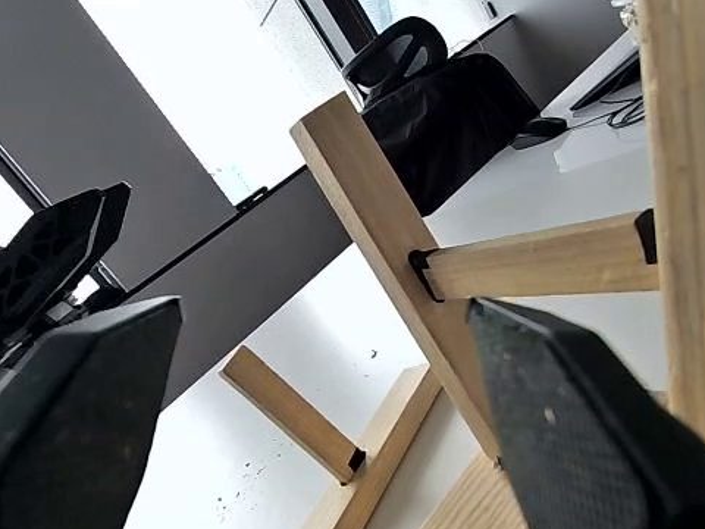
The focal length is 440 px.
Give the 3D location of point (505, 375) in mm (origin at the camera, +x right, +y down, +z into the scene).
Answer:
(29, 21, 84)

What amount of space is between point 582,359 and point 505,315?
1.9 centimetres

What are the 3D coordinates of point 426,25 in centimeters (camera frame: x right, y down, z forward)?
(16.1, -52.2, 100.7)

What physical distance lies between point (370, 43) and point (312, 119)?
3.055 feet

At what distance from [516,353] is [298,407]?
0.244 meters

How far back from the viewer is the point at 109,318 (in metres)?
0.079

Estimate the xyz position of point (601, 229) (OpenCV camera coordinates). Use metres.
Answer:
(0.088, -0.012, 0.162)

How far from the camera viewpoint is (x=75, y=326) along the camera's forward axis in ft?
0.244

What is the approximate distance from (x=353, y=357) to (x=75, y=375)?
1.525 feet

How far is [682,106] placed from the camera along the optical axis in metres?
0.115

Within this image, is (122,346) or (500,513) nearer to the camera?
(122,346)

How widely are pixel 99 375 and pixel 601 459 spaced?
0.073 metres

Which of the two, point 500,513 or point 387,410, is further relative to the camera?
point 387,410

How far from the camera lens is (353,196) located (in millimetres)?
241

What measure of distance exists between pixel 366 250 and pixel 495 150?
0.801 meters

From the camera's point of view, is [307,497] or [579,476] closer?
[579,476]

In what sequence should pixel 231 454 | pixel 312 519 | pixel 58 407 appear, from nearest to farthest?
pixel 58 407 → pixel 312 519 → pixel 231 454

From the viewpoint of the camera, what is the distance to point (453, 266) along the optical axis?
222mm

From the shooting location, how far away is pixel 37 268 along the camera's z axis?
8.14 inches

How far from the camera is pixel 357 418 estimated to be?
404mm

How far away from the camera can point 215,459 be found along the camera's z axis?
0.500m

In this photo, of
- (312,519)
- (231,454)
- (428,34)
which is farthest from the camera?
(428,34)

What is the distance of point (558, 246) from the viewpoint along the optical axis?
175mm
